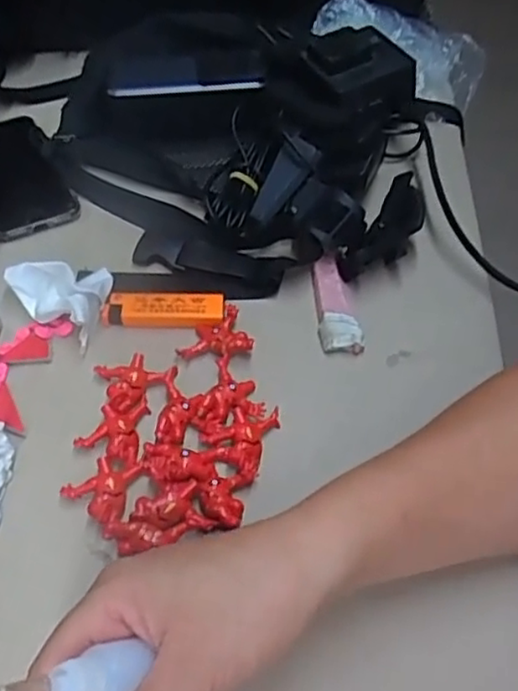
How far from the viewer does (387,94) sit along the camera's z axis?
0.540 metres

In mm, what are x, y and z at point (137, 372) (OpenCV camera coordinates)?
(-74, 17, 406)

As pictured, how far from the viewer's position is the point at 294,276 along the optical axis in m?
0.465

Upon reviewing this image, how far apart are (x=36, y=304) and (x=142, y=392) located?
98 mm

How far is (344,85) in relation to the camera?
526 millimetres

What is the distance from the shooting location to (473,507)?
12.27 inches

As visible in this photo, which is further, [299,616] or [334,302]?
[334,302]

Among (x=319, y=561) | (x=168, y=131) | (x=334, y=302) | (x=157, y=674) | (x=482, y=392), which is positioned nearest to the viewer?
(x=157, y=674)

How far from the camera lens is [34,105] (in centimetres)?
59.1

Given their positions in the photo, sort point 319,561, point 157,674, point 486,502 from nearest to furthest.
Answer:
point 157,674, point 319,561, point 486,502

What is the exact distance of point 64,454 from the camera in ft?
1.250

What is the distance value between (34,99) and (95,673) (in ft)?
1.709

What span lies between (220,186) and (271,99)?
0.270ft

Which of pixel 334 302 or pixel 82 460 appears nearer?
pixel 82 460

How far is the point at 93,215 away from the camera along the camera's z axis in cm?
50.9

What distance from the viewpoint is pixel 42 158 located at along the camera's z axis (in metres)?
0.521

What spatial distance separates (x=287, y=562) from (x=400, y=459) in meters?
0.088

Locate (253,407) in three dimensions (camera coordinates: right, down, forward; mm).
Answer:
(-3, 36, 395)

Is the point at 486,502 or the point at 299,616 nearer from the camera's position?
the point at 299,616

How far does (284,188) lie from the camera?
18.54 inches

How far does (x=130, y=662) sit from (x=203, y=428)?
16.1cm

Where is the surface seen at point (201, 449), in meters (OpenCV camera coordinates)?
(-0.033, 0.060, 0.385)

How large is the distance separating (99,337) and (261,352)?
0.351ft
